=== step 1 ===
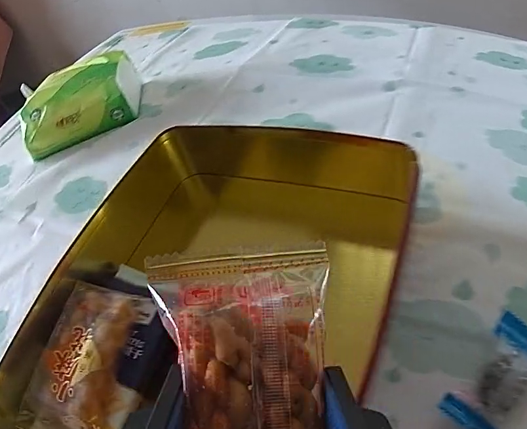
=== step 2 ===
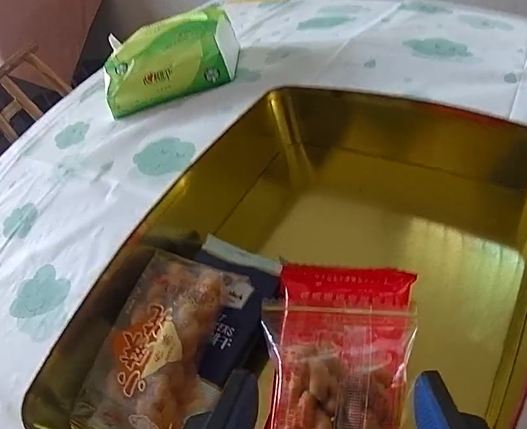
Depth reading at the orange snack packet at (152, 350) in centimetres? 15.5
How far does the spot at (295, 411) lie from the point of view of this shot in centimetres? 12.1
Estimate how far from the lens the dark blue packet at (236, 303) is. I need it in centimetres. 18.2
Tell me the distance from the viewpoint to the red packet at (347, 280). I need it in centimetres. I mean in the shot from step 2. 17.2
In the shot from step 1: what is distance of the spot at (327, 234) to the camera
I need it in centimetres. 24.9
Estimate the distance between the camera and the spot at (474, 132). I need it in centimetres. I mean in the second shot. 18.9
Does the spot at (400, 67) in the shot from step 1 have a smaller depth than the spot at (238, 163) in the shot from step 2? No
